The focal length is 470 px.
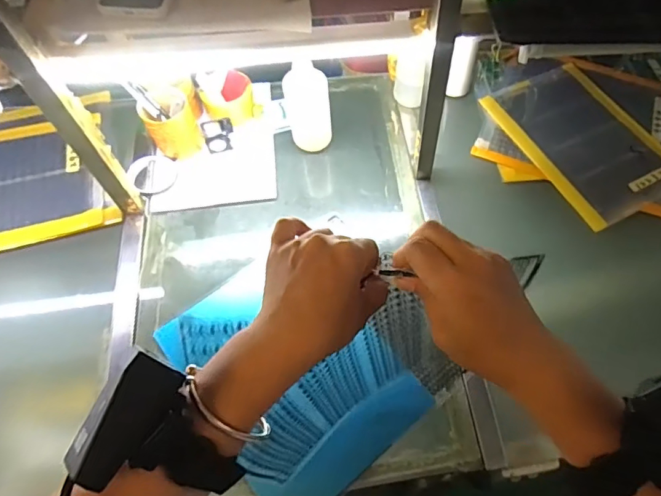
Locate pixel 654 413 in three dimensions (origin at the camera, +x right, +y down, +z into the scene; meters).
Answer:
(0.185, 0.094, 0.246)

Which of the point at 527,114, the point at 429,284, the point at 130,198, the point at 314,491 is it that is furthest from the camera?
the point at 527,114

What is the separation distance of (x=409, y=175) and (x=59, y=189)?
61.1 cm

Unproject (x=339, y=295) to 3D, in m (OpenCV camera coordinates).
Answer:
(0.008, 0.033, 0.326)

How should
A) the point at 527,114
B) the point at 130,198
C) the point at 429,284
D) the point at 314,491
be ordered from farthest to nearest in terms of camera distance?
the point at 527,114
the point at 130,198
the point at 314,491
the point at 429,284

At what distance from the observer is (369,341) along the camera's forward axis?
2.140 feet

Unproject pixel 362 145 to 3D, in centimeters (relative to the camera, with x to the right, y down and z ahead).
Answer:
(6.5, -19.7, 90.6)

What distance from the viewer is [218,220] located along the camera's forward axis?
33.02 inches

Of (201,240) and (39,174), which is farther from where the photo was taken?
(39,174)

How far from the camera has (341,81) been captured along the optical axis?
0.982 metres

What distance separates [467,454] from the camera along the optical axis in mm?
621

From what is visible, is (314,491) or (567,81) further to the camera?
(567,81)

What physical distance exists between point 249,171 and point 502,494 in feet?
3.063

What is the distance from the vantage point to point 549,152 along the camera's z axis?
2.790ft

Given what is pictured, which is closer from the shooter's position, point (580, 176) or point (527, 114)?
point (580, 176)

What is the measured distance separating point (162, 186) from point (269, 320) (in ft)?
2.068

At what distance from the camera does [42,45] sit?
0.630 meters

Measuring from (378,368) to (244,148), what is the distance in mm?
492

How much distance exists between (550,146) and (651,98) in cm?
29.8

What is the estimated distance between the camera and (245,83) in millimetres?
913

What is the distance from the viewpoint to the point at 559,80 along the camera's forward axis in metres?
0.956

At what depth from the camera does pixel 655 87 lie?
0.938m

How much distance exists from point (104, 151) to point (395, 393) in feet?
1.771
